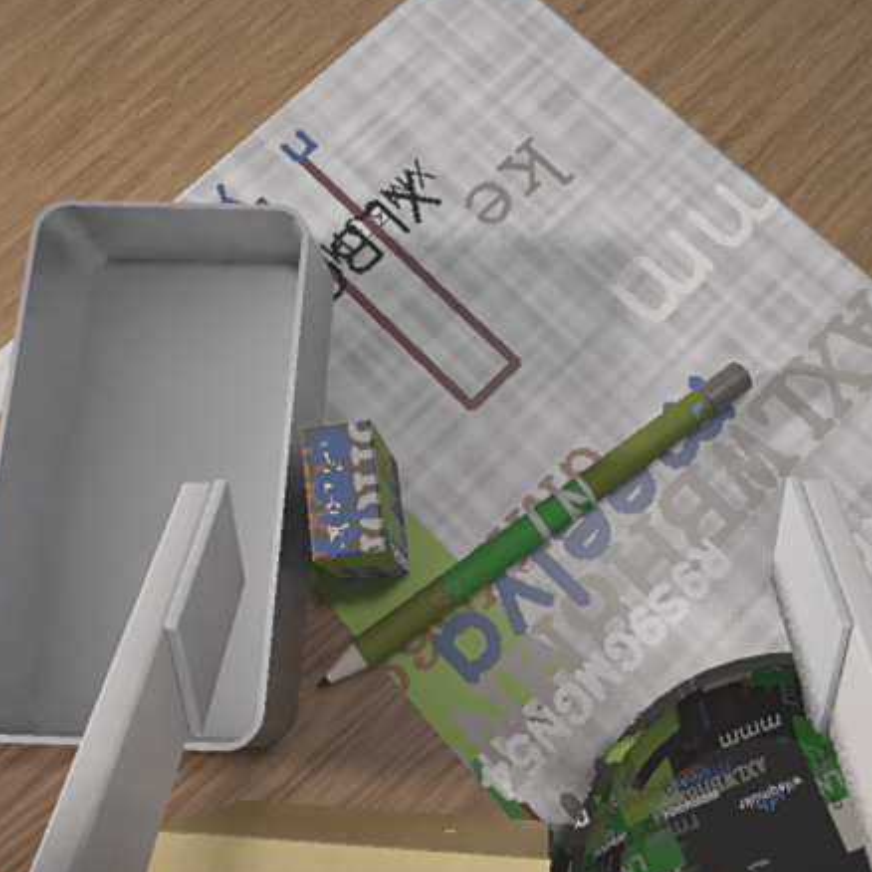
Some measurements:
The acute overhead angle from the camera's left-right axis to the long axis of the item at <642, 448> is 35 degrees.
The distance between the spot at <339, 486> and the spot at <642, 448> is 9 centimetres.
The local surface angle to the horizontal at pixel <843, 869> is 0 degrees.
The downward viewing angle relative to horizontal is 76 degrees.
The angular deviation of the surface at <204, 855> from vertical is 90 degrees.
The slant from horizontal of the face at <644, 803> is 45 degrees.
